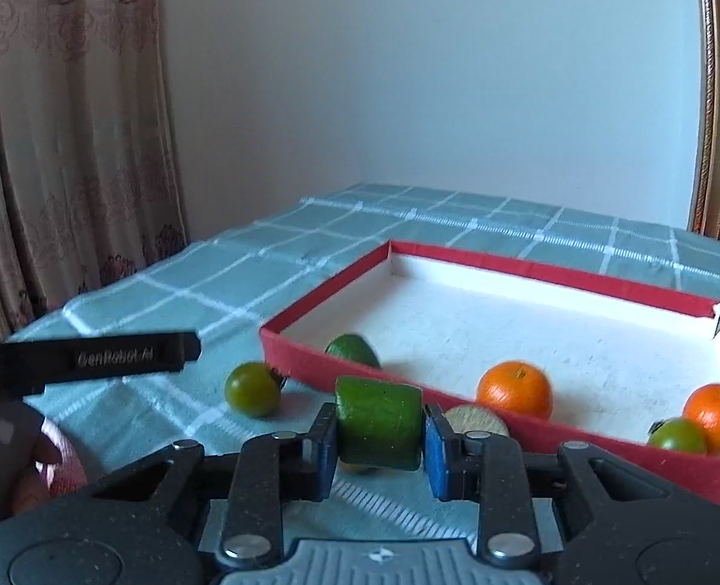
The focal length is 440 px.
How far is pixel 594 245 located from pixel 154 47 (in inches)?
43.09

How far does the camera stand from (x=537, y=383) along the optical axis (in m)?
0.22

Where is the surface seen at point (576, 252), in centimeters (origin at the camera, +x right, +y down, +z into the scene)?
(25.1, -4.8, 47.8)

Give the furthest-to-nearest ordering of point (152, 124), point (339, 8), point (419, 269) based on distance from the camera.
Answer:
1. point (152, 124)
2. point (339, 8)
3. point (419, 269)

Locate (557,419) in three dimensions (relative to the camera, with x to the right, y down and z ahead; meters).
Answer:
(0.117, 0.075, 0.240)

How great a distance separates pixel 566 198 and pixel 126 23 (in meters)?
1.13

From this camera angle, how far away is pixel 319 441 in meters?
0.10

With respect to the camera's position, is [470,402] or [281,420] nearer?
[470,402]

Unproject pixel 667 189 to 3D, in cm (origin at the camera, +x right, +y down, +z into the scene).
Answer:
(62.3, -21.6, 74.4)

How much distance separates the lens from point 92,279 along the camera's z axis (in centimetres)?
95.2

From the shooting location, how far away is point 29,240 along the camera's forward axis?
673 mm

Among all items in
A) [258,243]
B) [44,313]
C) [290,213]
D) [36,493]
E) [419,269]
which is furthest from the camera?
[44,313]

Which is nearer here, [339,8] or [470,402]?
[470,402]

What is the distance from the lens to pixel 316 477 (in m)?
0.09

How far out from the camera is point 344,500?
20.3 cm

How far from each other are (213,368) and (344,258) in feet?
0.69

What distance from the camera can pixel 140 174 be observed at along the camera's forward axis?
105.2cm

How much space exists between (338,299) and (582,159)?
2.265 feet

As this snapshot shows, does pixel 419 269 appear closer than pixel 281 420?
No

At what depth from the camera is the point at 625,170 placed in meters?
0.77

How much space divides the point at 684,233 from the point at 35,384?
2.392ft

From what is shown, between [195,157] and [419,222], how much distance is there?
0.76m

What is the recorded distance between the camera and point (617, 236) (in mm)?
527
